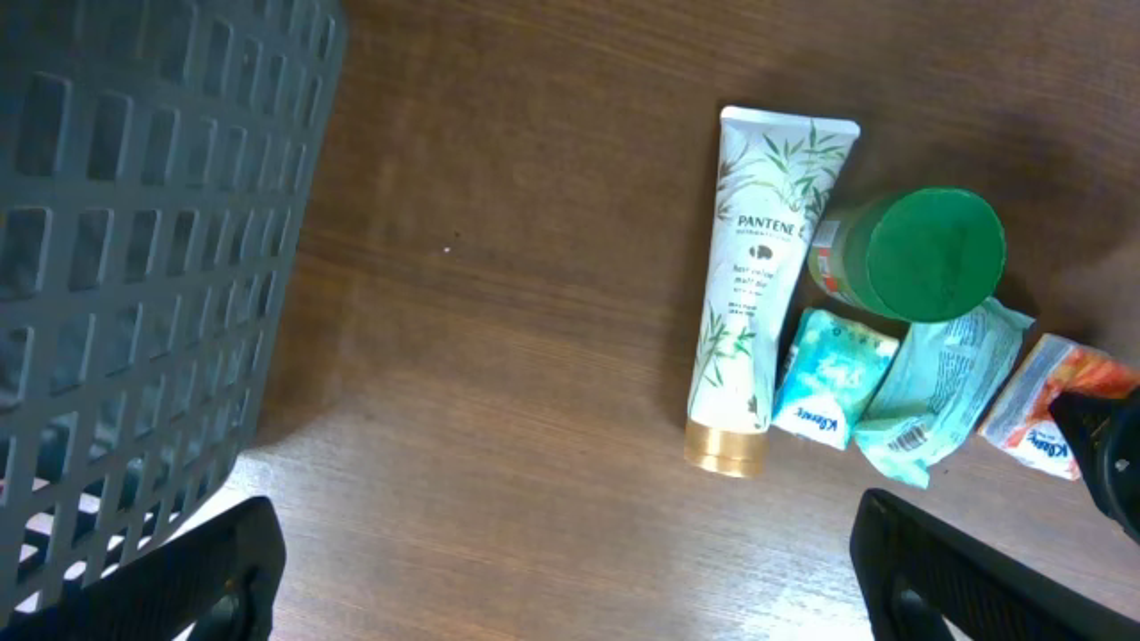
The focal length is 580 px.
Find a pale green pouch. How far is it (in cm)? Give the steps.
Pixel: (955, 357)
Endpoints: (888, 477), (988, 300)
Span in pixels = sqrt((988 - 888)**2 + (477 - 300)**2) = 203 px
Physical span ~ 11.9 cm
Depth = focal length * physical span / span in pixels = 580 * 11.9 / 203 = 34.0 cm
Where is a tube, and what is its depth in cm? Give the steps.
Pixel: (786, 150)
Endpoints: (748, 476), (791, 117)
Span in pixels = sqrt((791 - 748)**2 + (476 - 117)**2) = 362 px
Physical span ~ 21.0 cm
Depth = focal length * physical span / span in pixels = 580 * 21.0 / 362 = 33.6 cm
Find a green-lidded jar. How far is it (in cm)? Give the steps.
Pixel: (909, 250)
Endpoints: (907, 194), (907, 319)
Span in pixels = 319 - 194 = 125 px
Physical span ~ 5.9 cm
Depth = focal length * physical span / span in pixels = 580 * 5.9 / 125 = 27.4 cm
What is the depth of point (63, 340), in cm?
18.5
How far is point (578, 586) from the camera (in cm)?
39.9
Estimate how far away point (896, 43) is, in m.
0.337
